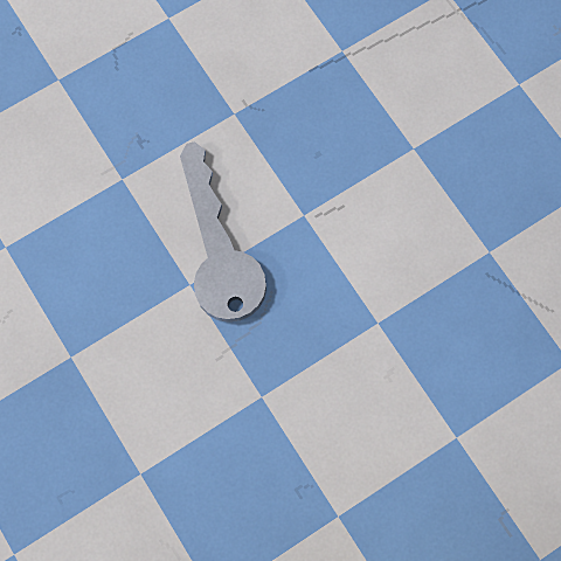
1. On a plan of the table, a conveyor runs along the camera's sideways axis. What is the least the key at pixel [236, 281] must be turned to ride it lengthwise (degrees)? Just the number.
66
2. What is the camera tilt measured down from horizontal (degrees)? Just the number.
73
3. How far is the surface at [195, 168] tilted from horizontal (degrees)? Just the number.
0
